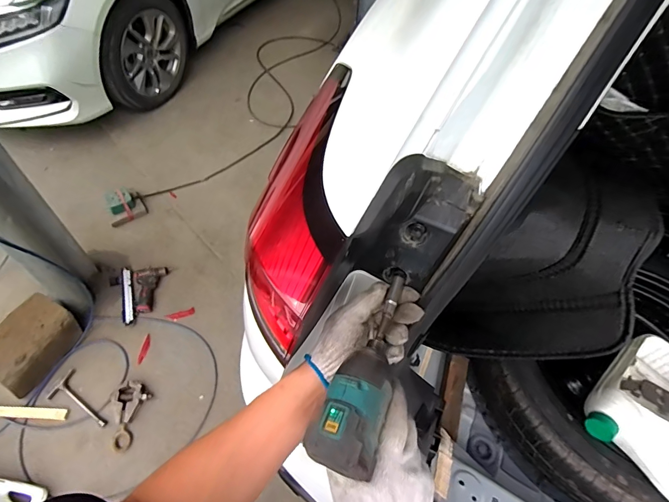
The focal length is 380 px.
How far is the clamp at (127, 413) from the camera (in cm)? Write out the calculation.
Opposite edges: (143, 383), (113, 450)
Real size parallel to the image plane ≈ 26.7 cm
Size in the image = √((143 − 113)² + (450 − 383)²) = 73 px
Distance = focal length × real size / size in the image = 380 × 26.7 / 73 = 139.0 cm
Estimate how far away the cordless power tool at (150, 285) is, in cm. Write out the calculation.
Opposite edges: (149, 267), (149, 312)
Real size parallel to the image plane ≈ 19.7 cm
Size in the image = 312 − 267 = 45 px
Distance = focal length × real size / size in the image = 380 × 19.7 / 45 = 166.4 cm
